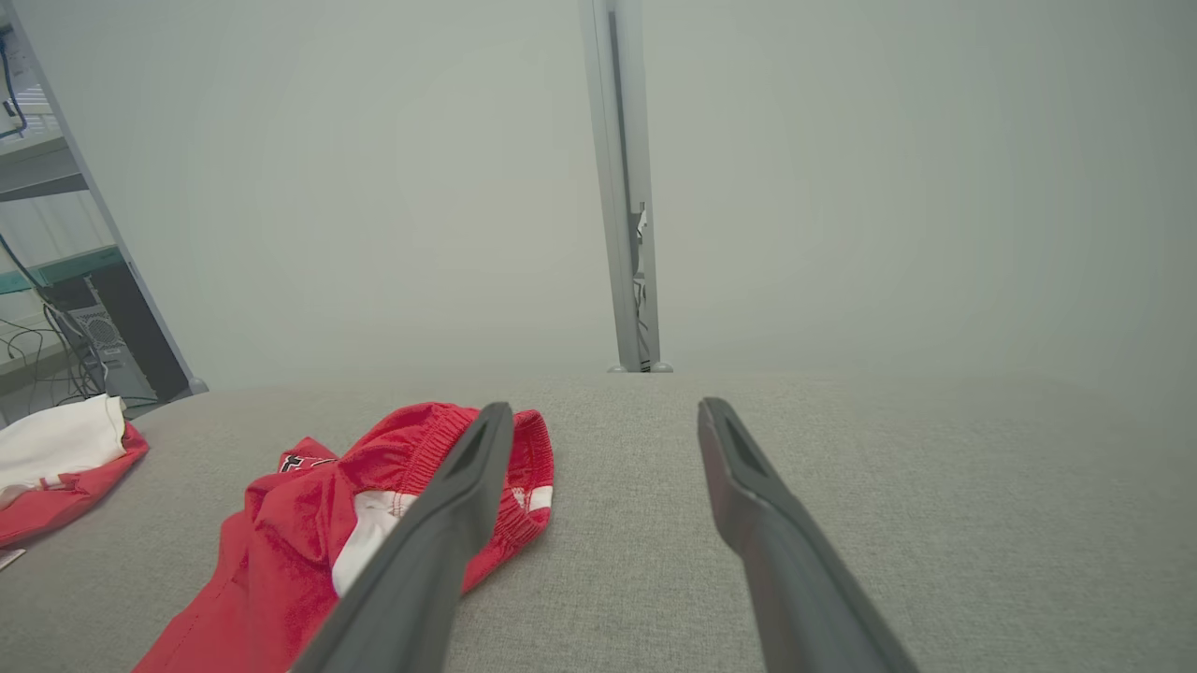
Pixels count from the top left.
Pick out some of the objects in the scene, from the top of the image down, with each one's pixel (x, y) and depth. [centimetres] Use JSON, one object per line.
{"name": "black computer tower", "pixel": [107, 303], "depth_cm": 138.2}
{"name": "red and white garment", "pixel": [305, 531], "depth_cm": 22.6}

